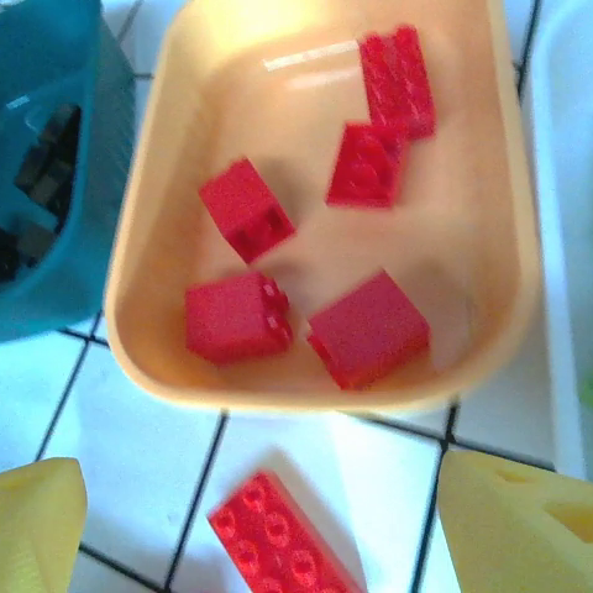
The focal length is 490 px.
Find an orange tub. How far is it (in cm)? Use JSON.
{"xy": [163, 247], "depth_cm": 24.7}
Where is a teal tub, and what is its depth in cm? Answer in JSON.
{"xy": [101, 124], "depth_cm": 27.1}
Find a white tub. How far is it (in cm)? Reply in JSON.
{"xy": [576, 247], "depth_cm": 20.6}
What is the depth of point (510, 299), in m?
0.15
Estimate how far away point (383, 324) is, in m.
0.19
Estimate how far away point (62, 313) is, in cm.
26.7
